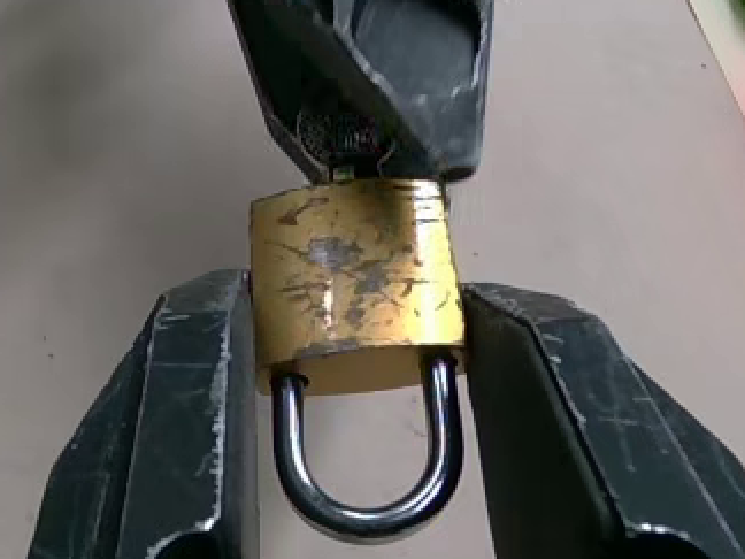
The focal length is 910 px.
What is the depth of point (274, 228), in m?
0.10
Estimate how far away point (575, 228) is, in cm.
26.3
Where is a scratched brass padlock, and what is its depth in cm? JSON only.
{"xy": [355, 286], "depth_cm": 9.6}
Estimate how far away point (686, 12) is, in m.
0.38
